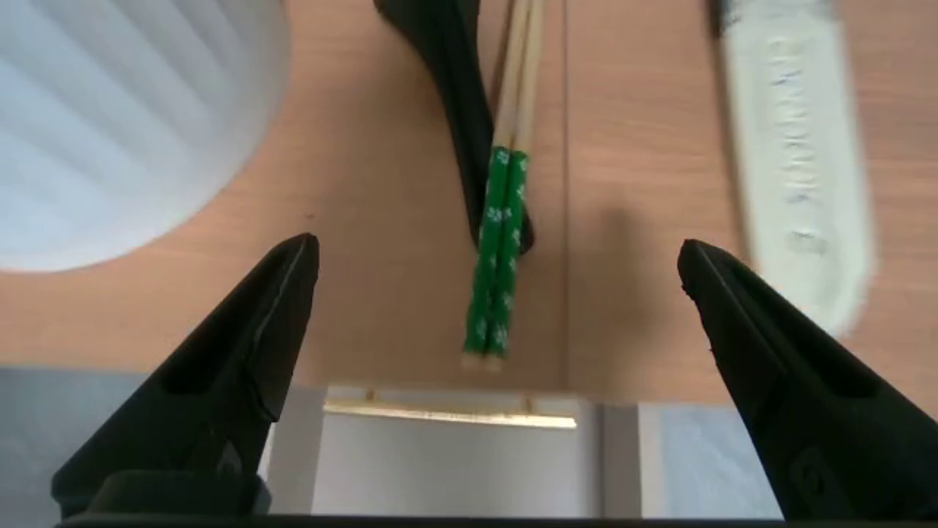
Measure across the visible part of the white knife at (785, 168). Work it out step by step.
True size ≈ 4.5 cm
Opposite edges: (737, 175), (861, 158)
Size in pixels = √((861 - 737)² + (175 - 158)²) = 125 px
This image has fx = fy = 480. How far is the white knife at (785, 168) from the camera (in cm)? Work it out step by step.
Distance from the camera = focal length × true size / size in pixels = 480 × 4.5 / 125 = 17.3 cm
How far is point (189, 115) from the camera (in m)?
0.153
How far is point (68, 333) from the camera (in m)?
0.172
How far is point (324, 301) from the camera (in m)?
0.176
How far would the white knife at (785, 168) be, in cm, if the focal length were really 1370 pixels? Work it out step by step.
Distance from the camera = focal length × true size / size in pixels = 1370 × 4.5 / 125 = 49.3 cm
